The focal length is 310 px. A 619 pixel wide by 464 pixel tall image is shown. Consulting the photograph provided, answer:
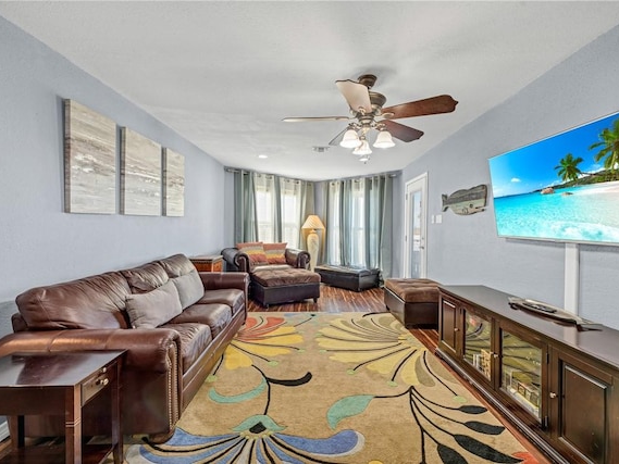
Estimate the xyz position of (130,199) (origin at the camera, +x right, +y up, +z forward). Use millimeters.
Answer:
(-1709, 313, 3049)

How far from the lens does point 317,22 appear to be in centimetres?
180

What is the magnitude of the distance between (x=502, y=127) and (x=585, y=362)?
2.23 m

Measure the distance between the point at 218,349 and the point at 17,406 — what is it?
59.3 inches

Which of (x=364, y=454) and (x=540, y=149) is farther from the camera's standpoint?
(x=540, y=149)

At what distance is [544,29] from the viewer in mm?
1823

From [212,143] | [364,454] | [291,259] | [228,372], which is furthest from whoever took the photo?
[291,259]

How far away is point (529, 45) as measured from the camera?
1.98m

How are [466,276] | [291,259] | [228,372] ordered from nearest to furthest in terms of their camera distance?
[228,372], [466,276], [291,259]

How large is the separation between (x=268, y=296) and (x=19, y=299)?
322cm

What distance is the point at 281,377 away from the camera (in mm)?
2600

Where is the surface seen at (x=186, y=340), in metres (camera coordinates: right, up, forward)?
(-0.84, -0.75, 2.19)

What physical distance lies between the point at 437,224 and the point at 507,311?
2.47 metres

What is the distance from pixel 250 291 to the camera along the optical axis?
5319 mm

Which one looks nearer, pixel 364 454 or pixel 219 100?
pixel 364 454

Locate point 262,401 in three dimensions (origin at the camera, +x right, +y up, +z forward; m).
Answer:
(-0.33, -1.21, 2.25)

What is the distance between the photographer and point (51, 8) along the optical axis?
1.78 metres

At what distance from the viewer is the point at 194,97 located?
2935 millimetres

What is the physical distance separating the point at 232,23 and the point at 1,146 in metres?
1.51

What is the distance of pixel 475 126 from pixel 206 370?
356 cm

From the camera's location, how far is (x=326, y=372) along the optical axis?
2.69 m

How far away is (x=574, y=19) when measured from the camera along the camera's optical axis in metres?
1.72

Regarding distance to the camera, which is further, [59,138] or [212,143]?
[212,143]
